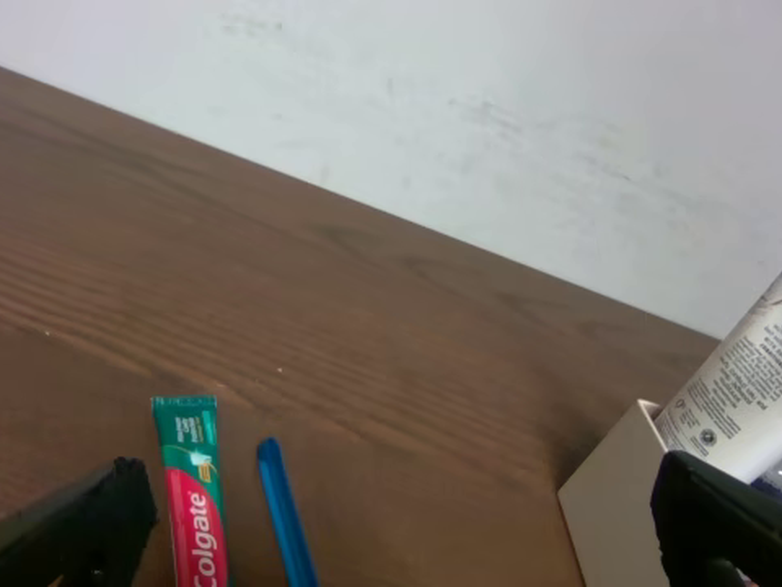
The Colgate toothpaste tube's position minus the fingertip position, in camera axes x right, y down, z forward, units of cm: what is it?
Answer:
(-10.9, 3.0, 18.8)
